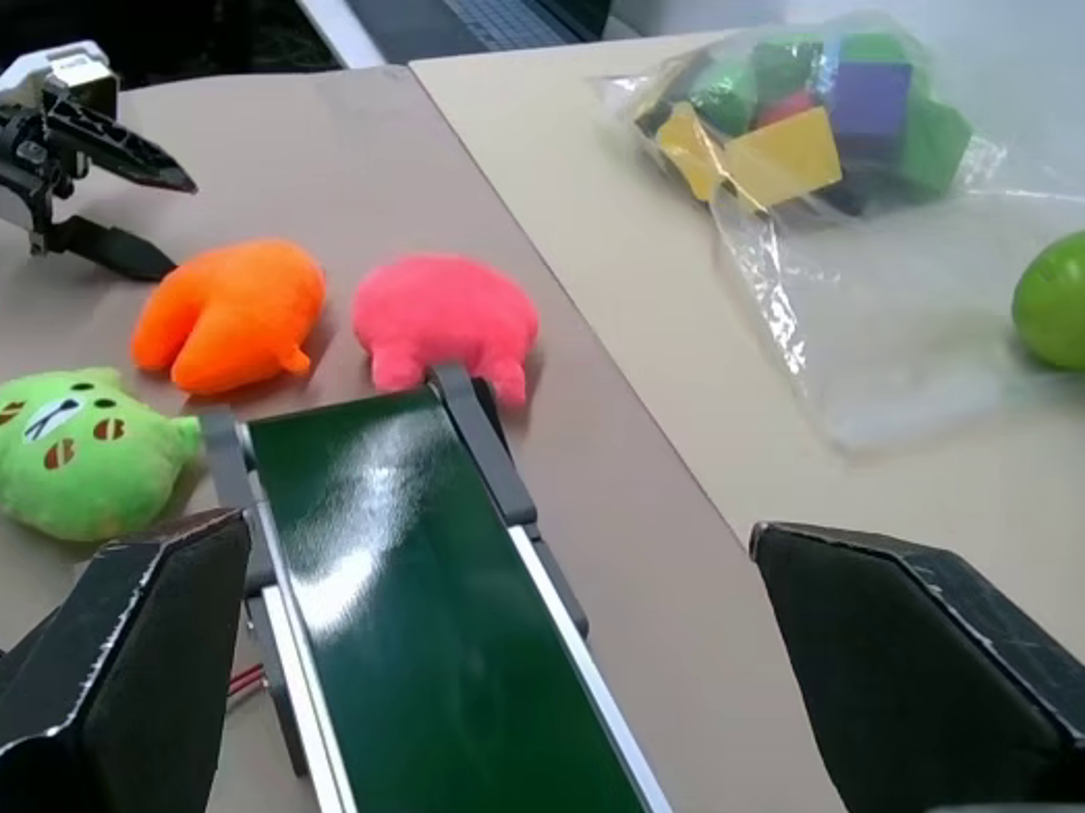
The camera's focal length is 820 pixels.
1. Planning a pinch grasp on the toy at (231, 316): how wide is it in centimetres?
about 10.4 centimeters
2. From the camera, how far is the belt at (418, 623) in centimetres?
about 28.7 centimeters
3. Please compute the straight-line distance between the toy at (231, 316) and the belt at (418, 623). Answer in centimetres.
about 20.5 centimeters
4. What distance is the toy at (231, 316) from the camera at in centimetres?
about 40.8 centimeters
